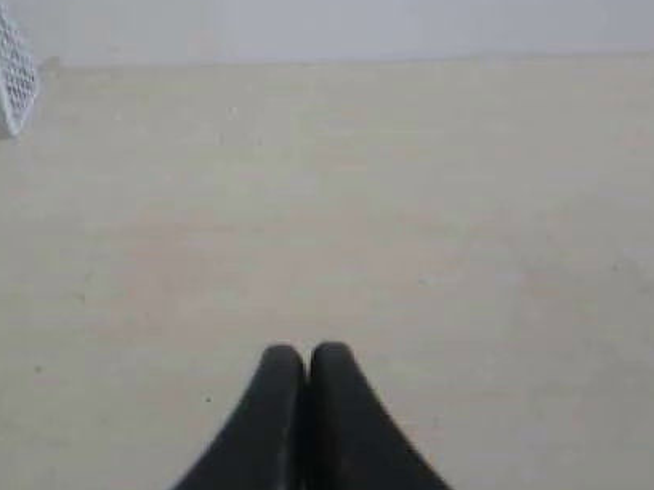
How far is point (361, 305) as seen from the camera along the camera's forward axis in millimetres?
427

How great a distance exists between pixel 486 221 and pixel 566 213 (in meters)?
0.051

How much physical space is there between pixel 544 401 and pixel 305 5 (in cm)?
40.8

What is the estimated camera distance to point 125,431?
1.183 feet

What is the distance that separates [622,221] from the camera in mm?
486

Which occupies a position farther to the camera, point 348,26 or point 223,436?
point 348,26

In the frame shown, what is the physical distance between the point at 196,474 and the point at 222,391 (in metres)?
0.303

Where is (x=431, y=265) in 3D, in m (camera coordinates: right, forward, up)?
(0.060, 0.454, -0.011)

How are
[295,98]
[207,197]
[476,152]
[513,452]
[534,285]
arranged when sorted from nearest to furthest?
1. [513,452]
2. [534,285]
3. [207,197]
4. [476,152]
5. [295,98]

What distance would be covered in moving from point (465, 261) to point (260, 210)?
134mm

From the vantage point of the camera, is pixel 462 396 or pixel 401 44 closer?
pixel 462 396

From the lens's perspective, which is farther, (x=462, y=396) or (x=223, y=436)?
(x=462, y=396)

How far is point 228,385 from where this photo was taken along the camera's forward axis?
0.382 meters

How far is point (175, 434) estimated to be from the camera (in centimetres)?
35.9

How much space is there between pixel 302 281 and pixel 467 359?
10.3cm

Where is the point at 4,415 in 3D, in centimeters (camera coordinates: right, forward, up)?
(-14.8, 36.9, -7.8)

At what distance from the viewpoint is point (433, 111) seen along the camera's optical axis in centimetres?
61.2

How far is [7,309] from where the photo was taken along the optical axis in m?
0.429

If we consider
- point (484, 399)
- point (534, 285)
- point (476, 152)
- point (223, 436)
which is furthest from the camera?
point (476, 152)

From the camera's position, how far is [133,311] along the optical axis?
0.427 metres

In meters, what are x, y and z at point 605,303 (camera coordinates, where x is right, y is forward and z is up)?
(0.147, 0.427, -0.031)

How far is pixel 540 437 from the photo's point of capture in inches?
13.97
